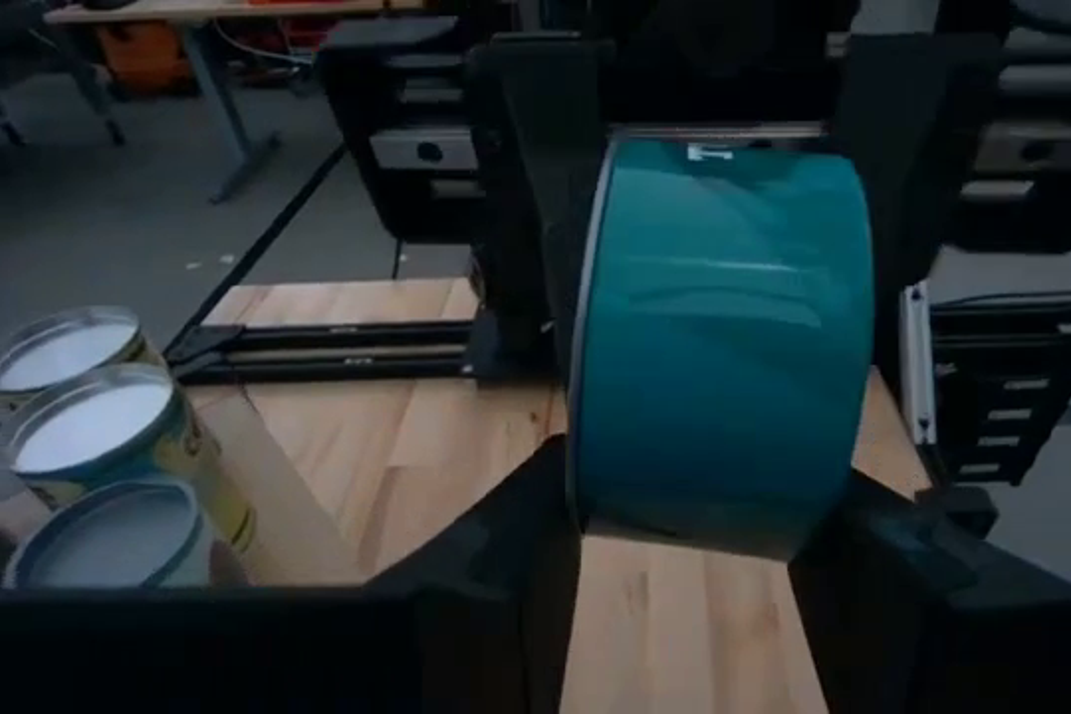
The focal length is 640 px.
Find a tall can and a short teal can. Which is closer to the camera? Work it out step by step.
Tall can: at (106, 429), depth ~ 27.6 cm
Short teal can: at (722, 314), depth ~ 7.8 cm
Depths: 7.8 < 27.6
Closer to the camera: short teal can
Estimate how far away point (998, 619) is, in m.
0.054
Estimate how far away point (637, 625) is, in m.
0.455
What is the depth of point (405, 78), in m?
0.154
